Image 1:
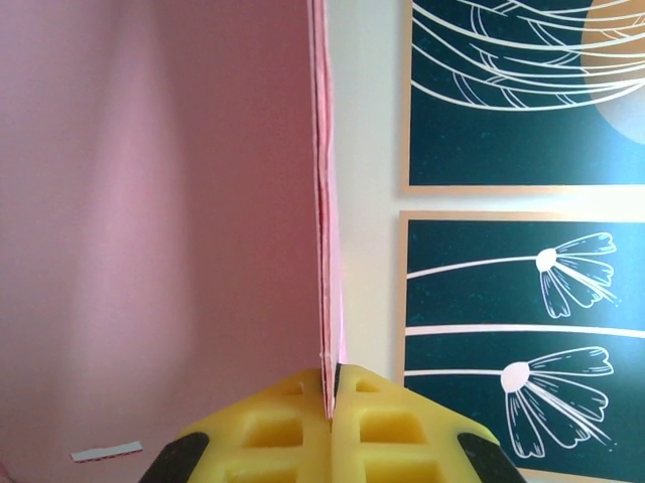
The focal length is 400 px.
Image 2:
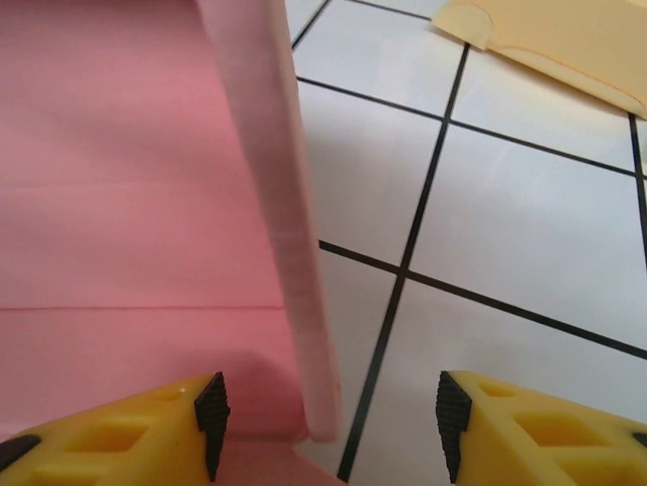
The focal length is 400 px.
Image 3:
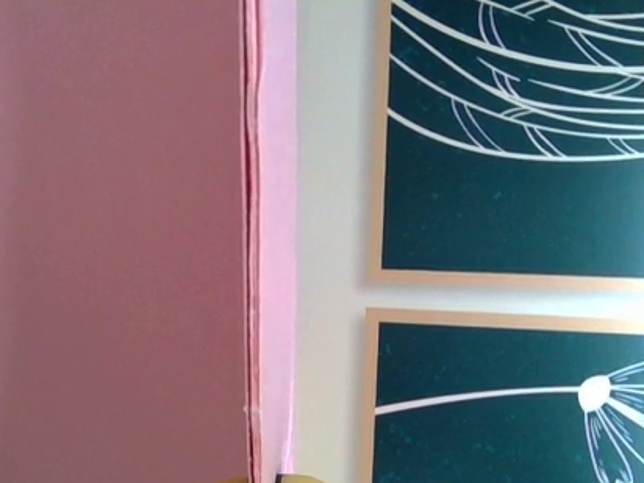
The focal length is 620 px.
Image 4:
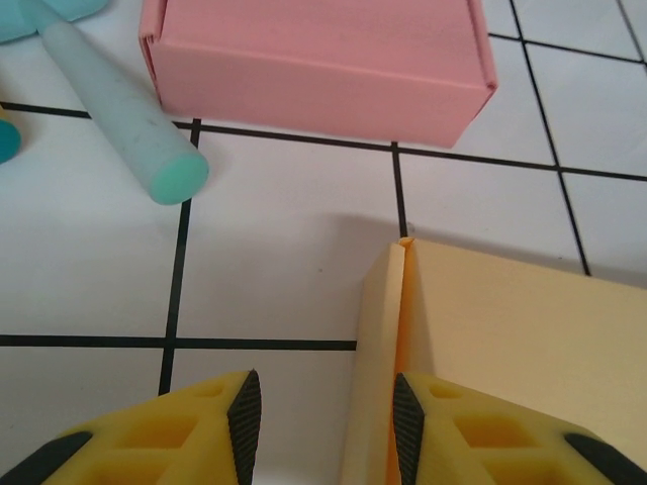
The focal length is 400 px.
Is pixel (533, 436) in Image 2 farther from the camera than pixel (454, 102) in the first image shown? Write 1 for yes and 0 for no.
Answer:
0
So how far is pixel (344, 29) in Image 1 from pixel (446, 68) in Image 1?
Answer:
142 mm
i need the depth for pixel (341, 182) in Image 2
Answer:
184 mm
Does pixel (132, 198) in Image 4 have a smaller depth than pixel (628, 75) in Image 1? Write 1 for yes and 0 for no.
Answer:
1
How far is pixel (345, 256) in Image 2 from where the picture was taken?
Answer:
162 mm
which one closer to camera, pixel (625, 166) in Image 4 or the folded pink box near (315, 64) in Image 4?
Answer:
The folded pink box near (315, 64) in Image 4
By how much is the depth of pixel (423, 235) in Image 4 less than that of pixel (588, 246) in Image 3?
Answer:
310 mm
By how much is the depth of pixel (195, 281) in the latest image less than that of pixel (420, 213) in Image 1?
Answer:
342 mm
